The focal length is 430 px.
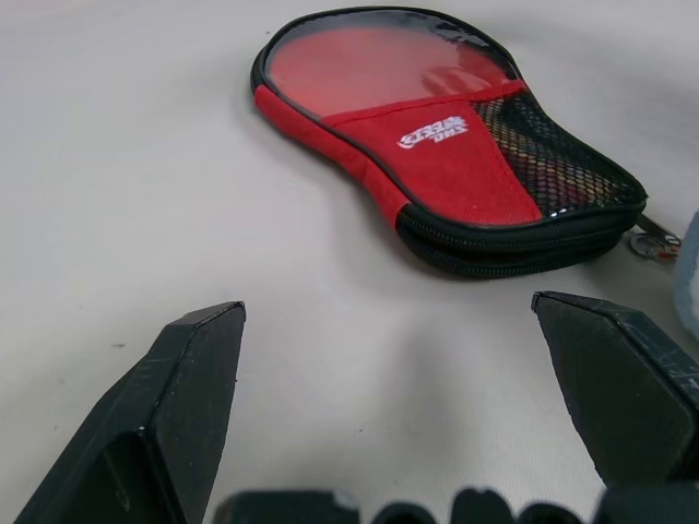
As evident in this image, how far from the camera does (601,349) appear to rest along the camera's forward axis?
0.078m

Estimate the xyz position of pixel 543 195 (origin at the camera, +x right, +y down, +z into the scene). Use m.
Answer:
(0.075, -0.027, 0.167)

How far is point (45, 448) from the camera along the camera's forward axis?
0.393 ft

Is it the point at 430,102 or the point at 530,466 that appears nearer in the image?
the point at 530,466

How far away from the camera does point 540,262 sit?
0.545ft

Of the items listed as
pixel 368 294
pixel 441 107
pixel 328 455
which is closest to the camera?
pixel 328 455

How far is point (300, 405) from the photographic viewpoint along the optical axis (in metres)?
0.131

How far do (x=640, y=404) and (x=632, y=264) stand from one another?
0.133 meters

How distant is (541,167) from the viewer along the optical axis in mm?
180

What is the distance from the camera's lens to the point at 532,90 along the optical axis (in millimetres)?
264

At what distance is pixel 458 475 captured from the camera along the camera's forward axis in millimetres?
122

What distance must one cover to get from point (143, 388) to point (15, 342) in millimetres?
112

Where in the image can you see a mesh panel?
(545, 152)

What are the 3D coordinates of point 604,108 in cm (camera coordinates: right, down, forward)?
(15.0, -9.4, 25.3)

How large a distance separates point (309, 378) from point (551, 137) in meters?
0.157

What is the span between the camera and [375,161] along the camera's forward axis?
18.3 centimetres

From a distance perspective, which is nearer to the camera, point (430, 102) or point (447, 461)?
point (447, 461)

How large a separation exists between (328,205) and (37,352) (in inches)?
4.73
